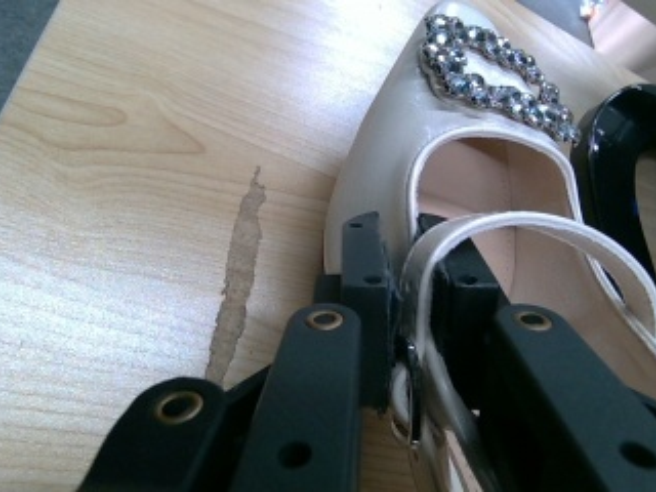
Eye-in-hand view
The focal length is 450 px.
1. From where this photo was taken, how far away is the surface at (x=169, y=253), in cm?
About 13.5 centimetres.
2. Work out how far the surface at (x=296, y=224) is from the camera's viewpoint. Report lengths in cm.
About 15.7 centimetres.
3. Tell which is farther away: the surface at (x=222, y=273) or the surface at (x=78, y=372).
The surface at (x=222, y=273).
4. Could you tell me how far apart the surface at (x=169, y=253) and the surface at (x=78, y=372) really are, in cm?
About 3.9 centimetres.
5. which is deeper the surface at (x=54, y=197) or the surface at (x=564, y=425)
The surface at (x=54, y=197).
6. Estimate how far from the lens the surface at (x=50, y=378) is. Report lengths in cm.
About 11.2 centimetres.
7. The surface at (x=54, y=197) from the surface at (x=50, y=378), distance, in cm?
About 4.9 centimetres.
